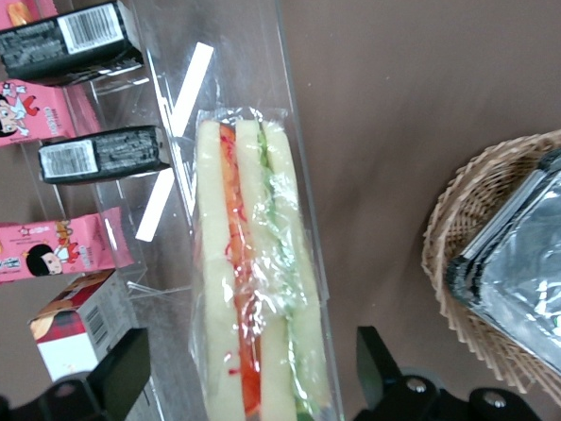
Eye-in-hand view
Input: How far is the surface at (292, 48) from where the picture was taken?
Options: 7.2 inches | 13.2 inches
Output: 13.2 inches
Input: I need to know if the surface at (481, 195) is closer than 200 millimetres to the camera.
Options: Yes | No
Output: No
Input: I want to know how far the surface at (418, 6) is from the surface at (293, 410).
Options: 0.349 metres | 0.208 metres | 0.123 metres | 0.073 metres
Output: 0.349 metres
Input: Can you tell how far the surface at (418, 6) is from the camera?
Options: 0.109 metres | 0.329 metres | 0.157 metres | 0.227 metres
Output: 0.329 metres
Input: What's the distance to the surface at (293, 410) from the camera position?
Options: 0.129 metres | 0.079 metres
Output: 0.129 metres
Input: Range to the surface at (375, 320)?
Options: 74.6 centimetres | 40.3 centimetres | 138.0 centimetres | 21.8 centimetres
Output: 40.3 centimetres
